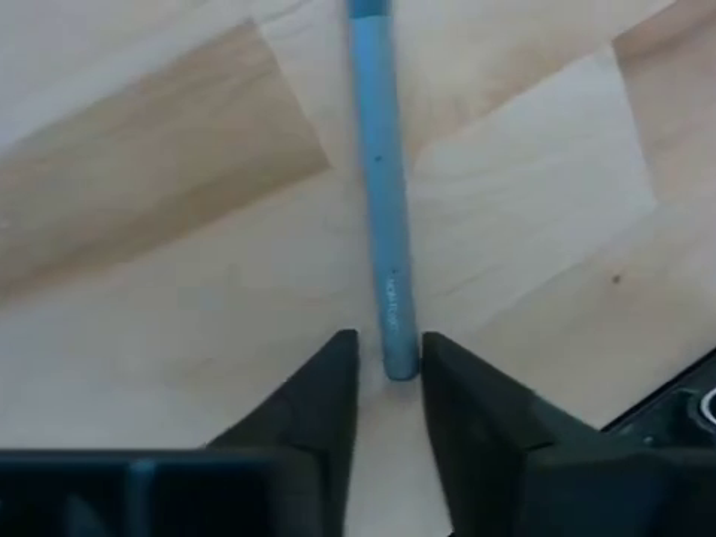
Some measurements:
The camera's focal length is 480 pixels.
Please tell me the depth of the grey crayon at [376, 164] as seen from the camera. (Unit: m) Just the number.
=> 0.094
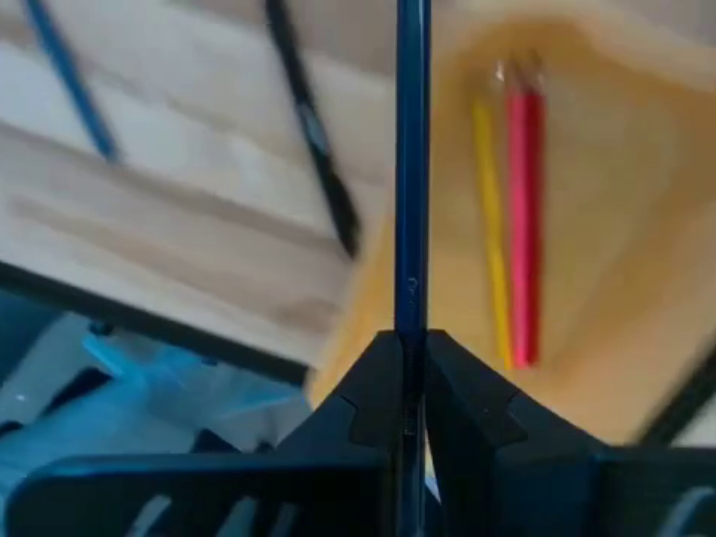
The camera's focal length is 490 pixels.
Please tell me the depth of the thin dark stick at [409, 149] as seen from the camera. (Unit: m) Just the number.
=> 0.093
